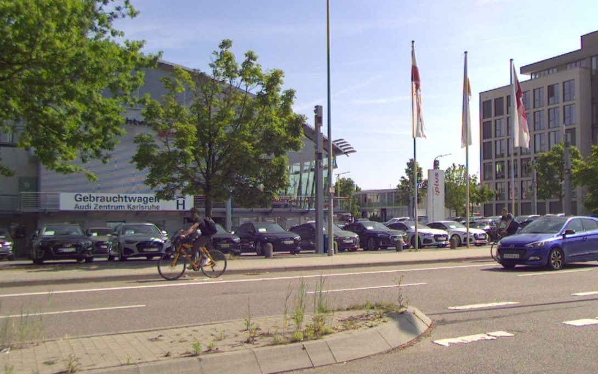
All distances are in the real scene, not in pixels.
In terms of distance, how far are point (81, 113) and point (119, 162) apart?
65.4 feet

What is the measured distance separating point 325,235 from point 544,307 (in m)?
12.2

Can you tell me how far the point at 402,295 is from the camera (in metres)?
8.78

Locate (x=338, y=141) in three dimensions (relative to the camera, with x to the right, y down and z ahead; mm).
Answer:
(3248, -3470, 43350)

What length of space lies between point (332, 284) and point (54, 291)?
17.8ft

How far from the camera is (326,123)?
1964 centimetres

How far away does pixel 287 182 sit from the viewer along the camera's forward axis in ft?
62.4

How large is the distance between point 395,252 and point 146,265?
8876mm

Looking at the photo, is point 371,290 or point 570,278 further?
point 570,278

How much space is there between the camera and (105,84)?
16.6 metres

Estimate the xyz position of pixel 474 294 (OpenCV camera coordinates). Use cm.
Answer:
(300, 176, 901)

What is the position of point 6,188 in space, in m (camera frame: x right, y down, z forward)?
(-19.21, 0.11, 36.62)

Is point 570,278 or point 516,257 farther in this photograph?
point 516,257

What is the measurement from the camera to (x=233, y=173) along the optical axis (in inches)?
764

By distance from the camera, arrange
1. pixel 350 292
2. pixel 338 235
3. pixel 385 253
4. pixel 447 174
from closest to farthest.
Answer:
pixel 350 292, pixel 385 253, pixel 338 235, pixel 447 174

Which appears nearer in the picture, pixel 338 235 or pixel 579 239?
pixel 579 239

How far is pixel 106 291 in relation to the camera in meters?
10.3

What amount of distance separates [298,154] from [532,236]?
27587mm

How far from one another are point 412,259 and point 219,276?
756 cm

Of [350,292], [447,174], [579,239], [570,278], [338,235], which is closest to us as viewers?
[350,292]

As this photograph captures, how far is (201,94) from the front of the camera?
64.9 feet

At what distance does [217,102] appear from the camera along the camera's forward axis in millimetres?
21800

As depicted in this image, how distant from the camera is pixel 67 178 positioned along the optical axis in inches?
1331
